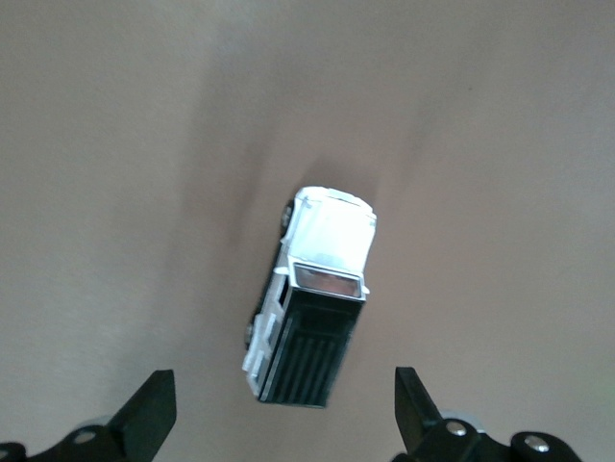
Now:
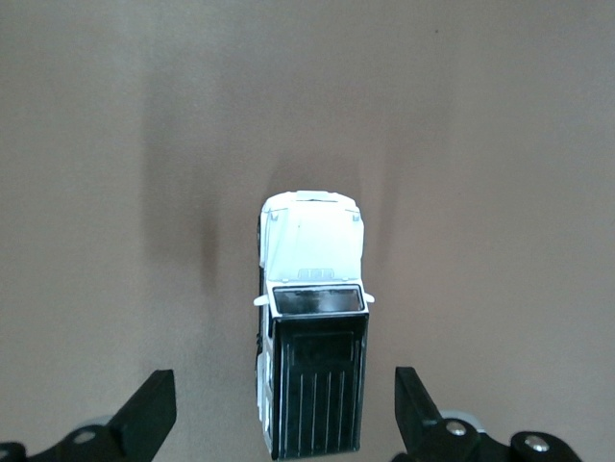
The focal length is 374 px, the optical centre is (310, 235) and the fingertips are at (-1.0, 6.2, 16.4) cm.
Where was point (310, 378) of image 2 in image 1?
[306, 342]
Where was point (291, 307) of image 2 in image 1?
[305, 282]
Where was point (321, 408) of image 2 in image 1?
[307, 367]
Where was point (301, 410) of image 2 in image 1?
[291, 365]
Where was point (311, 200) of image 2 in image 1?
[340, 199]
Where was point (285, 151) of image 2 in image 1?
[324, 152]
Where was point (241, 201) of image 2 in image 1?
[277, 184]
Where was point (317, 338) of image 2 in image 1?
[321, 311]
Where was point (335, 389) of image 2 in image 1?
[322, 355]
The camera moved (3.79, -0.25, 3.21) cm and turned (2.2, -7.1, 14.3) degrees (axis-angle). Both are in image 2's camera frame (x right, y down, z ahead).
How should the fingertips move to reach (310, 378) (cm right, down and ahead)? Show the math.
Match in image 1: (306, 342)
Lens distortion: small
With the camera's turn undone = (306, 342) rotated by (-2.2, 7.1, -14.3) degrees = (381, 351)
Disparity in x = 381 − 310 = 71 px
Pixels from centre = 381 − 310 = 71 px
Depth = (focal length × move right − pixels from centre × move ahead) / disparity = (374 × 3.79 − 71 × 3.21) / 71 = (1417.46 − 227.91) / 71 = 1189.55 / 71 = 16.8 cm
Right of the camera = (x − centre x) × depth / focal length = (310 − 310) × 16.8 / 374 = 0.0 cm
Down from the camera = (y − centre y) × depth / focal length = (378 − 235) × 16.8 / 374 = 6.4 cm
Offset = (right, down, depth) − fingertips = (0.0, 6.4, 16.8) − (-1.0, 6.2, 16.4) = (1.0, 0.2, 0.4) cm
If I closed now, would that point be between the fingertips? yes
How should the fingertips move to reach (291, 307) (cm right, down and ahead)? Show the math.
Match in image 1: (305, 282)
Lens distortion: small
With the camera's turn undone = (305, 282) rotated by (-2.2, 7.1, -14.3) degrees = (365, 291)
Disparity in x = 365 − 291 = 74 px
Pixels from centre = 365 − 310 = 55 px
Depth = (focal length × move right − pixels from centre × move ahead) / disparity = (374 × 3.79 − 55 × 3.21) / 74 = (1417.46 − 176.55) / 74 = 1240.91 / 74 = 16.8 cm
Right of the camera = (x − centre x) × depth / focal length = (291 − 310) × 16.8 / 374 = -0.9 cm
Down from the camera = (y − centre y) × depth / focal length = (307 − 235) × 16.8 / 374 = 3.2 cm
Offset = (right, down, depth) − fingertips = (-0.9, 3.2, 16.8) − (-1.0, 6.2, 16.4) = (0.1, -3.0, 0.4) cm
If I closed now, would that point be between the fingertips? no
